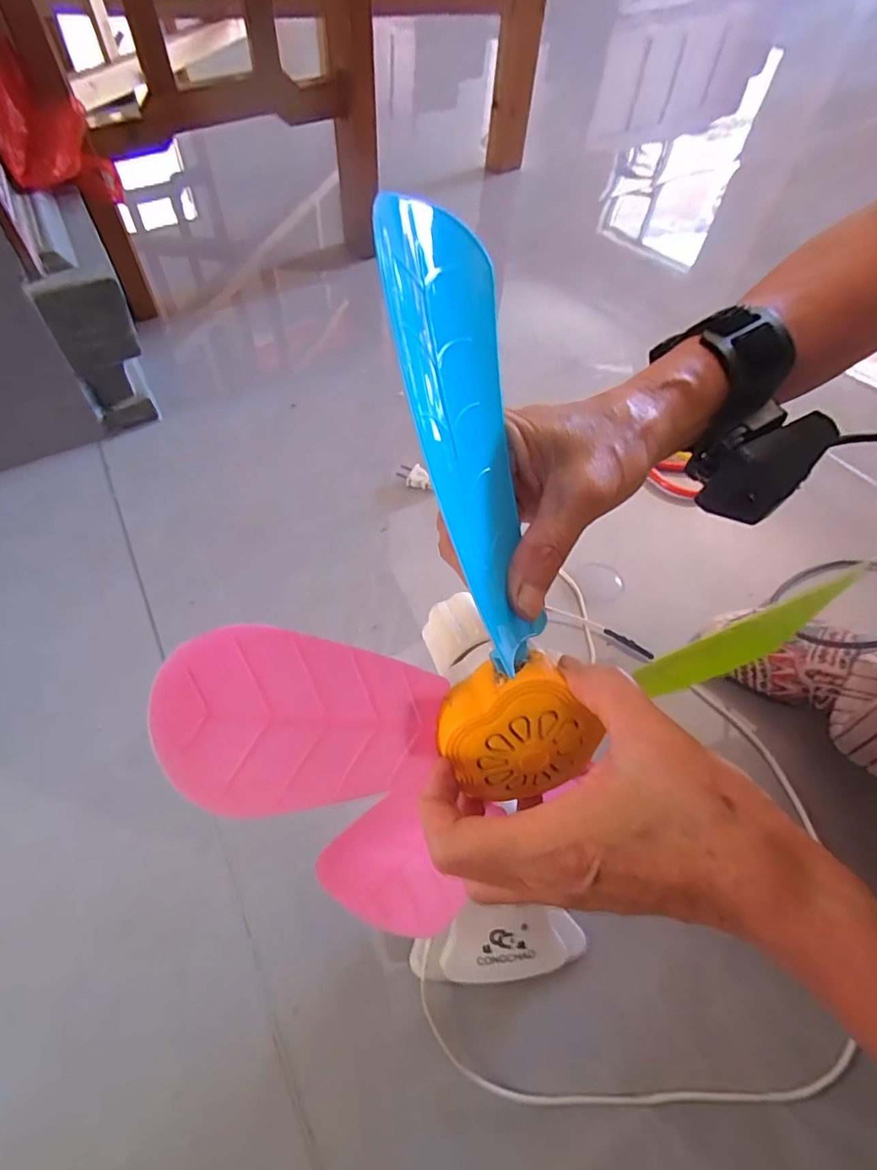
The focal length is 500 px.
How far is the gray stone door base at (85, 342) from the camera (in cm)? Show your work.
Edge pixels: (64, 272), (151, 423)
Physical span ≈ 20.1 cm
Apparent span = √((151 - 64)² + (423 - 272)²) = 174 px
Depth = focal length · physical span / apparent span = 500 · 20.1 / 174 = 57.8 cm
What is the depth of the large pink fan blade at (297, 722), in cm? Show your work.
Edge pixels: (147, 722), (437, 722)
Physical span ≈ 12.0 cm
Apparent span = 437 - 147 = 290 px
Depth = focal length · physical span / apparent span = 500 · 12.0 / 290 = 20.7 cm
